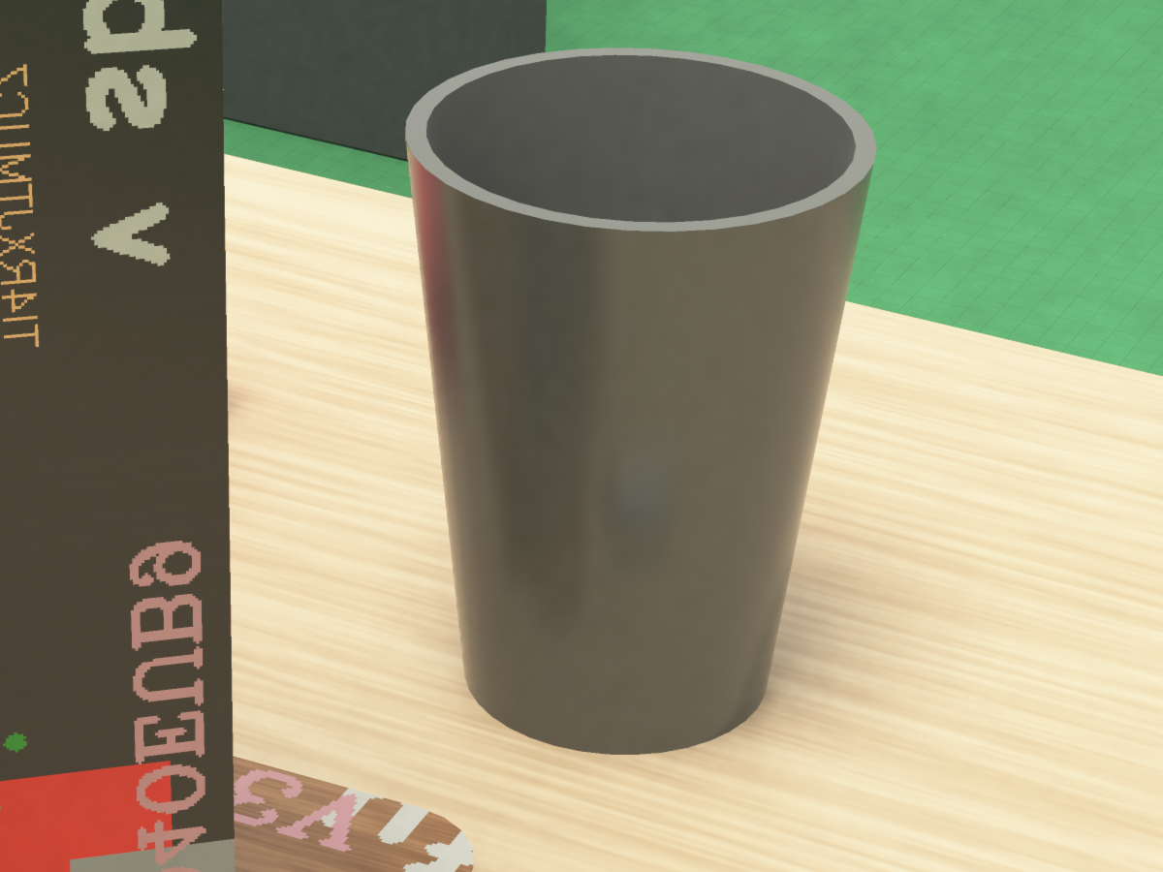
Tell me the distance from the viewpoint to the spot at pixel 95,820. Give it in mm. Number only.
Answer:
367
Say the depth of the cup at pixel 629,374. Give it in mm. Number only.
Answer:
473
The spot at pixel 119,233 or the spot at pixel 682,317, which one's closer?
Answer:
spot at pixel 119,233
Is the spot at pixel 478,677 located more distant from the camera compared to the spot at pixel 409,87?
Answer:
no
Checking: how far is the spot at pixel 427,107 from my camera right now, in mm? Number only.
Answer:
496
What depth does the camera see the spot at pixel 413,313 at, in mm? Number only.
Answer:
644
